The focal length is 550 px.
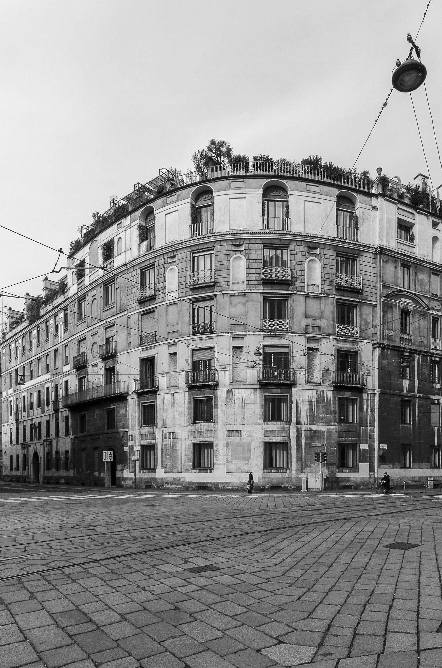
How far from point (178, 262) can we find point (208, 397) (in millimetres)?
9664

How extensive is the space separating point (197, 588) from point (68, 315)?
159 feet

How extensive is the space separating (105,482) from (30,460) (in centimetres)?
2251

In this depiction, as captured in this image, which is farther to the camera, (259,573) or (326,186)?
(326,186)

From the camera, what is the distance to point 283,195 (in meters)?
37.5

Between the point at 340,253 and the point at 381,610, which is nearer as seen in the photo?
the point at 381,610

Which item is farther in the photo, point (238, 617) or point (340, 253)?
point (340, 253)

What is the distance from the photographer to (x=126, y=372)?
4134 centimetres

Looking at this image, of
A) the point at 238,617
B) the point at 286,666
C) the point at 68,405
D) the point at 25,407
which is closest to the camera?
the point at 286,666

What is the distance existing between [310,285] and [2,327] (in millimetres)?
53470

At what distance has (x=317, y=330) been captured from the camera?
3653 centimetres

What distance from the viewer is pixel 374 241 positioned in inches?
1543

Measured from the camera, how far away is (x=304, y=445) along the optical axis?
35.2m

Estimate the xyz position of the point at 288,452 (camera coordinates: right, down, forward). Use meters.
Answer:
(4.28, 7.53, 35.00)

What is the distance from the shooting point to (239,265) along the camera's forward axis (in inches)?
1438

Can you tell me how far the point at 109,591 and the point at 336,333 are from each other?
31.8m

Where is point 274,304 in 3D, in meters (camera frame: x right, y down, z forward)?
(3.51, -1.94, 36.38)

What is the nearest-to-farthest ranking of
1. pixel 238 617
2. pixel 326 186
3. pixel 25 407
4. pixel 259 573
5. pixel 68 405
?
1. pixel 238 617
2. pixel 259 573
3. pixel 326 186
4. pixel 68 405
5. pixel 25 407

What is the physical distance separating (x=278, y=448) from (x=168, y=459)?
24.8 feet

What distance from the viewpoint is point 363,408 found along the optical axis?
3722cm

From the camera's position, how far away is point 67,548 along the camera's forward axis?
954cm

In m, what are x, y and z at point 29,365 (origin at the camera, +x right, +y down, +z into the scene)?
(-22.14, 3.58, 63.64)

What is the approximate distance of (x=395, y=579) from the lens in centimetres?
720
